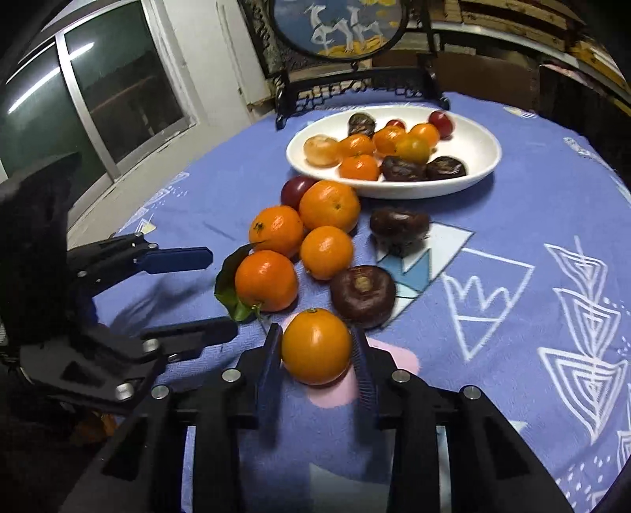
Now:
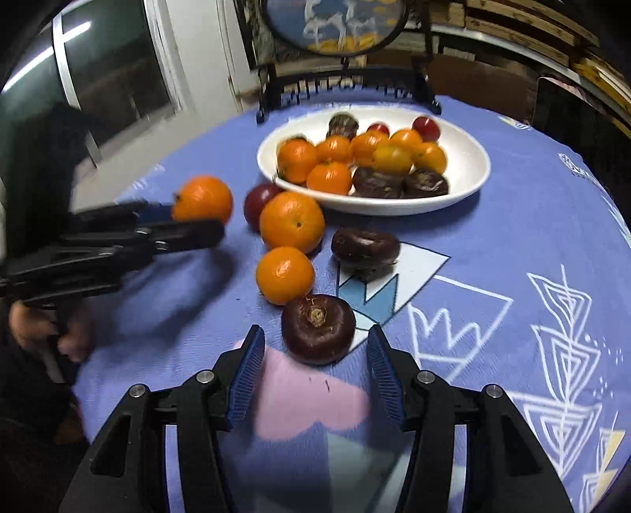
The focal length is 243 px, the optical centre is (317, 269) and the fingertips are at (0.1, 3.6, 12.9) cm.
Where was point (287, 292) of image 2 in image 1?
[331, 267]
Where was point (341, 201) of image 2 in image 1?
[374, 186]
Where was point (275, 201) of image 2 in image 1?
[313, 189]
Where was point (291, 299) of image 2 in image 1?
[335, 273]
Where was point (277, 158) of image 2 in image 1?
[306, 154]
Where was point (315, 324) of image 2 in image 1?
[362, 290]
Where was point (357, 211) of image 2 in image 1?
[387, 196]
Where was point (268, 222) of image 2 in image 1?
[308, 207]
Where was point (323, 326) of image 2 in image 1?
[370, 290]
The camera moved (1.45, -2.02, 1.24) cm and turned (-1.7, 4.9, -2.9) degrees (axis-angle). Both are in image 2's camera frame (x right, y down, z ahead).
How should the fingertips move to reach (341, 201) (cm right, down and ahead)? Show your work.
Match in image 1: (374, 186)
Lens distortion: too large to triangulate
Depth by eye ~ 16.6 cm
Right of the camera = (x - centre x) * depth / focal length = (341 - 317) * 16.6 / 243 = 1.6 cm
Down from the camera = (y - centre y) * depth / focal length = (201 - 269) * 16.6 / 243 = -4.6 cm
Offset = (right, down, depth) - fingertips = (1.6, -4.6, 16.6) - (0.1, 3.6, 12.9) = (1.5, -8.2, 3.7) cm
Between the fingers? no
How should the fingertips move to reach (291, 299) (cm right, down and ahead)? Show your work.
Match in image 1: (335, 273)
Lens distortion: small
With the camera's turn undone = (335, 273) rotated by (1.7, -4.9, 2.9) degrees = (314, 266)
Disparity in y = 266 - 299 = -33 px
Pixels from centre = 266 - 269 = -3 px
Depth = (focal length * move down - pixels from centre * move ahead) / disparity = (243 * (-2.02) - (-3) * 1.24) / (-33) = (-490.86 - (-3.72)) / (-33) = -487.14 / (-33) = 14.8 cm
Right of the camera = (x - centre x) * depth / focal length = (291 - 317) * 14.8 / 243 = -1.6 cm
Down from the camera = (y - centre y) * depth / focal length = (299 - 269) * 14.8 / 243 = 1.8 cm
Offset = (right, down, depth) - fingertips = (-1.6, 1.8, 14.8) - (0.1, 3.6, 12.9) = (-1.7, -1.8, 1.9) cm
Between the fingers? no
